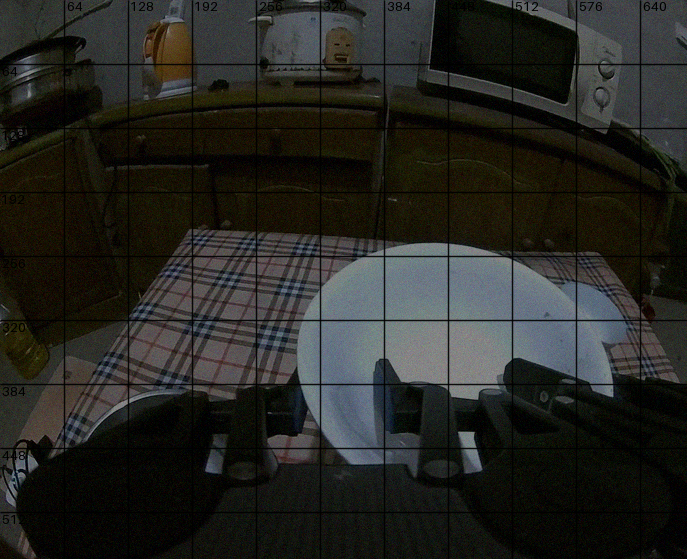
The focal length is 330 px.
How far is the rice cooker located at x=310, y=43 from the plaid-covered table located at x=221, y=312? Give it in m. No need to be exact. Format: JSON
{"answer_m": 0.64}
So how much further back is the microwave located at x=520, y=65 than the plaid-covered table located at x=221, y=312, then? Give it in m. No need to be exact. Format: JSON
{"answer_m": 0.09}
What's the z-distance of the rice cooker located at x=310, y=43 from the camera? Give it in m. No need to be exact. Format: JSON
{"answer_m": 0.63}
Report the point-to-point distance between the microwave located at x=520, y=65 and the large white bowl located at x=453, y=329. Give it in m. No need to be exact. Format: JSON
{"answer_m": 0.67}
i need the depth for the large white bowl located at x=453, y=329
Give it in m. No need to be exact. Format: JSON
{"answer_m": 0.19}
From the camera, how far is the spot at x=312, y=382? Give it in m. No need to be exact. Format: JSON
{"answer_m": 0.12}
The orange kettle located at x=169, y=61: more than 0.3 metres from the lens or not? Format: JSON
{"answer": true}
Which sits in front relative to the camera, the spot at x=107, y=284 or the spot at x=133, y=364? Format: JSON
{"answer": "spot at x=133, y=364"}
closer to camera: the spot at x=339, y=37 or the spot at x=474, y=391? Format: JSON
{"answer": "spot at x=474, y=391"}
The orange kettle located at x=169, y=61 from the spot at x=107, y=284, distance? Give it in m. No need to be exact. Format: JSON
{"answer_m": 0.73}
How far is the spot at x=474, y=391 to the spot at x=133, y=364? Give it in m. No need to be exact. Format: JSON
{"answer_m": 0.38}
